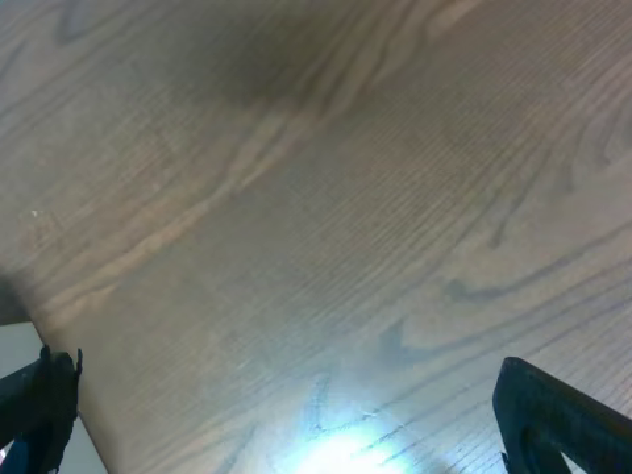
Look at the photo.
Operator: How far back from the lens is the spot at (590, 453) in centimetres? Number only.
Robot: 7.0
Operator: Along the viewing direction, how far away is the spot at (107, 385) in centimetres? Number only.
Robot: 39.2
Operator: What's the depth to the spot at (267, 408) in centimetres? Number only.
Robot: 37.8
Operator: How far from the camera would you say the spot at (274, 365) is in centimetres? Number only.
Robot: 38.1
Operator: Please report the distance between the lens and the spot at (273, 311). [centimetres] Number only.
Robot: 38.5
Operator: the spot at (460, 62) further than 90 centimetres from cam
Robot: No
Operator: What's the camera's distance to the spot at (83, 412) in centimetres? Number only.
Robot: 39.2
